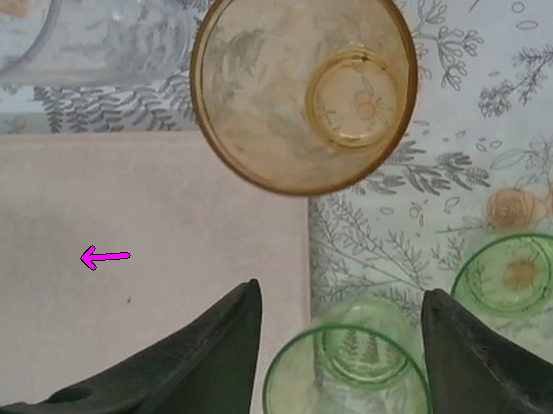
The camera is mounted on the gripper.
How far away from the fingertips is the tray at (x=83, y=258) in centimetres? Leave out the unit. 28.3
